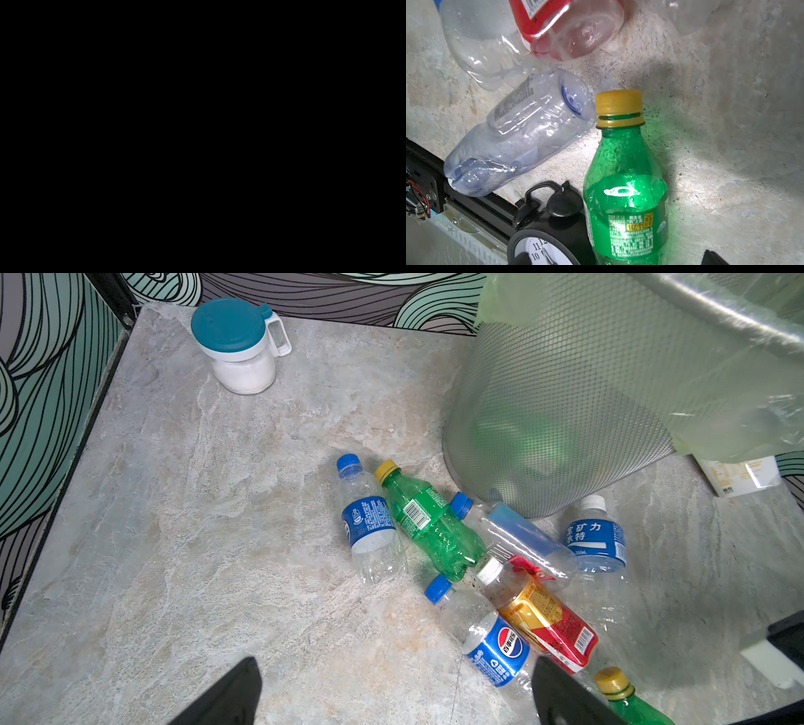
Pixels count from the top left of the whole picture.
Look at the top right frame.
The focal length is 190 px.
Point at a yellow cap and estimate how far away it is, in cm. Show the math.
Location: (619, 103)
Opposite edges: (596, 110), (643, 107)
Apparent span = √((643 − 596)² + (110 − 107)²) = 47 px
Physical span ≈ 2.8 cm
Distance from the camera = focal length × physical span / apparent span = 190 × 2.8 / 47 = 11.3 cm
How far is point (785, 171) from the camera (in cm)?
12.5
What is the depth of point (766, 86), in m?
0.116
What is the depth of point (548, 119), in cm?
12.7
